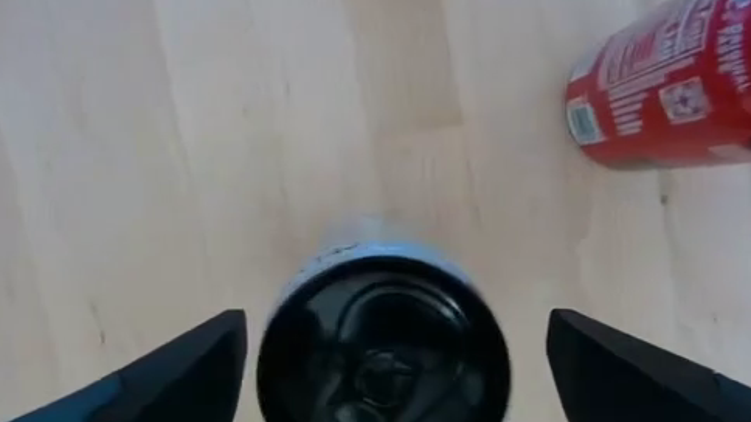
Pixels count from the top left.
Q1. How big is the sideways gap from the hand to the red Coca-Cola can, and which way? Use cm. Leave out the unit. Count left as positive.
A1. -9.7

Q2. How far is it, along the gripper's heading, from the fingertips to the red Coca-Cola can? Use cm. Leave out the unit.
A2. 5.9

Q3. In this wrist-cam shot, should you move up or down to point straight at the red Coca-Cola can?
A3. up

